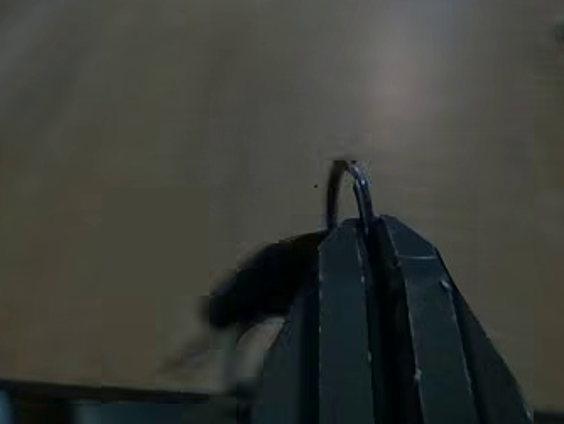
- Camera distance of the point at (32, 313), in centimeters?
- 25.4 centimeters
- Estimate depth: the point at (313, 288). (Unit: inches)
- 3.5 inches
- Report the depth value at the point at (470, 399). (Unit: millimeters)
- 73 millimeters
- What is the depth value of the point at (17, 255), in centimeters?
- 27.8 centimeters
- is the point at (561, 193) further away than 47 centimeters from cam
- Nope
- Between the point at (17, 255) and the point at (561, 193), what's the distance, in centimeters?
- 21.9 centimeters
